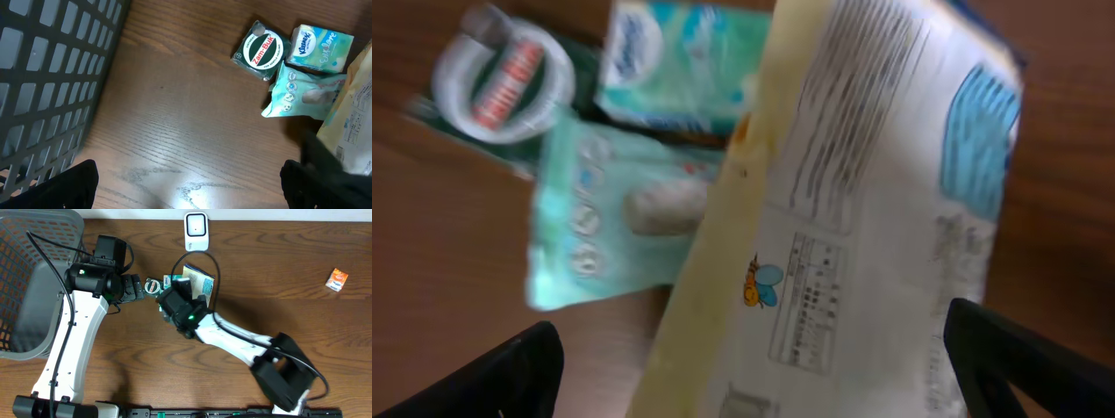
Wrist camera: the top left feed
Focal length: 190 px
Question: I need to know whether the Kleenex pack @ (321, 44) is less than 16 cm from the hand's fingertips. Reply YES or NO.
Answer: NO.

Question: Should the end effector go left or right so it's aligned with the pale green pouch @ (302, 92)?
Answer: Right.

Question: How far is the basket @ (52, 69) from where the fingertips are?
Answer: 14.8 cm.

Question: Figure out whether the Zam-Buk tin @ (262, 51) lies left or right of the hand.
Answer: Right.

Question: Would the hand remain short of the Zam-Buk tin @ (262, 51) following a 41 cm forward move along its axis? Reply YES or NO.
Answer: NO.

Question: What is the depth value of the pale green pouch @ (302, 92)?
Answer: 26.2 cm.

